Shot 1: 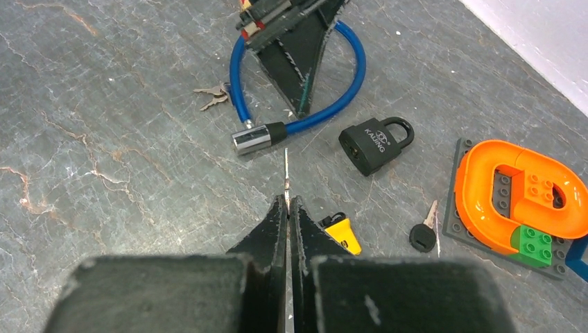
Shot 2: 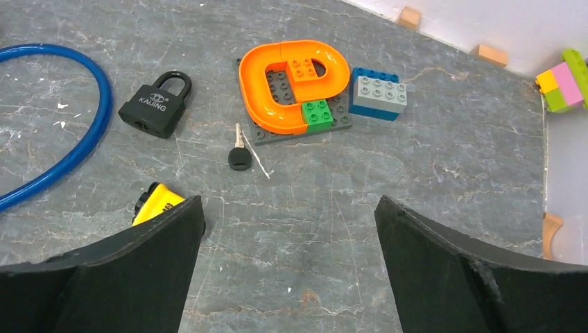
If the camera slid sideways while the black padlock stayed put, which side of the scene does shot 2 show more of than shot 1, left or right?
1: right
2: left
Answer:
1: right
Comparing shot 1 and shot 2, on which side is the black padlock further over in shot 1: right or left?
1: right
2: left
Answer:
1: right
